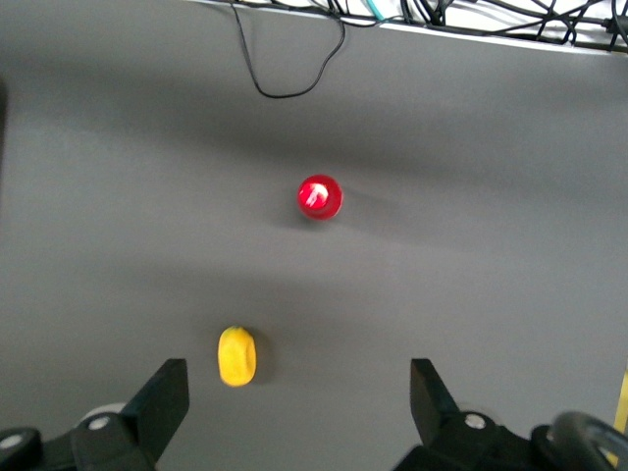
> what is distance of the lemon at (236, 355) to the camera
50.4 centimetres
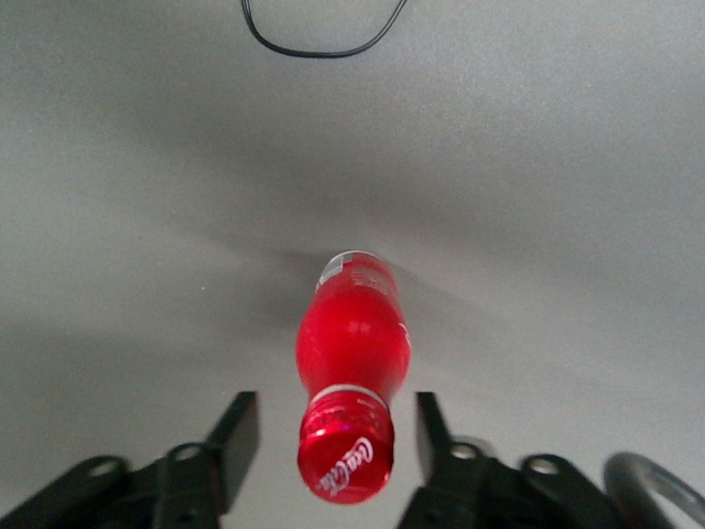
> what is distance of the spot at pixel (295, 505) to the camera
32.8 centimetres
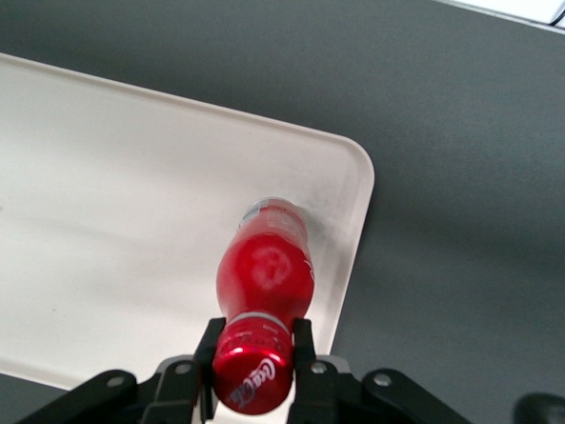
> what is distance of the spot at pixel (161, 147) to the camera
31.2 centimetres
